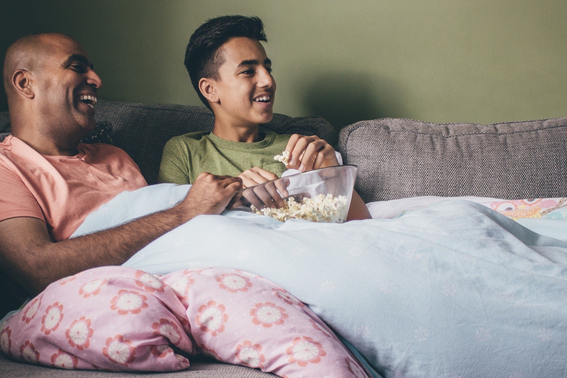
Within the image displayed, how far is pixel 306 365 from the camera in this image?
24.4 inches

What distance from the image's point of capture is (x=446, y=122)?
76.7 inches

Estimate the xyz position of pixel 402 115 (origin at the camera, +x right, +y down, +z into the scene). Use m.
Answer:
(0.48, -0.29, 1.98)

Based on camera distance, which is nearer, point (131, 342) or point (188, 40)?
point (131, 342)

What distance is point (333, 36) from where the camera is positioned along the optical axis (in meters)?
1.95

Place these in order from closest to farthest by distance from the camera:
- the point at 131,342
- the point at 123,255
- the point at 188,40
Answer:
the point at 131,342 → the point at 123,255 → the point at 188,40

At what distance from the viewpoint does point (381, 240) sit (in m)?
0.80

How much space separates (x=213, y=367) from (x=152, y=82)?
149 centimetres

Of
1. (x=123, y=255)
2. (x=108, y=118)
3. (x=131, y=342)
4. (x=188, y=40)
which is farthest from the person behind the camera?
(x=188, y=40)

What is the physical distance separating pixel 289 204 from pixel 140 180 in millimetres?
580

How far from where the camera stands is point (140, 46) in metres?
1.91

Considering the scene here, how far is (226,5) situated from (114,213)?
117cm

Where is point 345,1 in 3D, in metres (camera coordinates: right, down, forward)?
(0.24, -0.75, 1.93)

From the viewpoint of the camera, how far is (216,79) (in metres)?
1.66

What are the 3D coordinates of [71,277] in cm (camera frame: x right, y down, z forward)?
(-33, 14, 74)

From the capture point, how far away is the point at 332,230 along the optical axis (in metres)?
0.83

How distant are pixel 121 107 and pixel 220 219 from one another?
899 millimetres

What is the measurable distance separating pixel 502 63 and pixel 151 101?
139cm

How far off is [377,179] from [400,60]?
643 millimetres

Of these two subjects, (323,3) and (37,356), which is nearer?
(37,356)

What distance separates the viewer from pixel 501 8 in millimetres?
1921

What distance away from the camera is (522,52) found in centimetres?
193

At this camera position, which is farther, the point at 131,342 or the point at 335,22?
the point at 335,22
